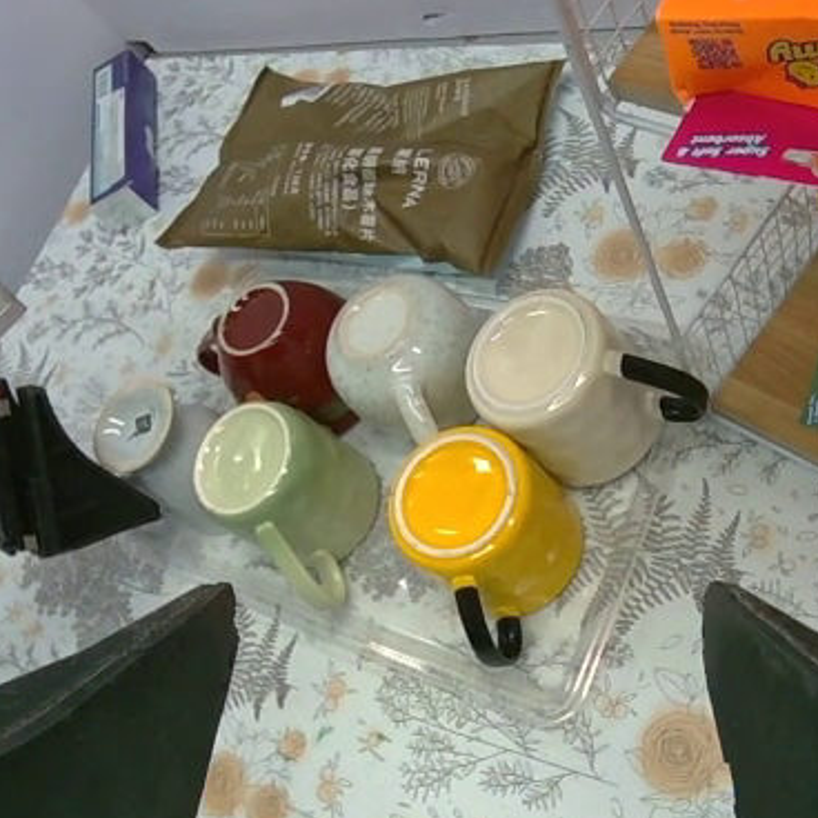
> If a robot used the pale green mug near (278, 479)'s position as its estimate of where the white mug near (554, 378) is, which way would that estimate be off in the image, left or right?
left
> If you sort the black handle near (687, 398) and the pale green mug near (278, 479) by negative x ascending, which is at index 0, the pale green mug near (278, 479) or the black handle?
the black handle
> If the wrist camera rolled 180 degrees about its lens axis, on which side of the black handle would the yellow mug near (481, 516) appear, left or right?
right
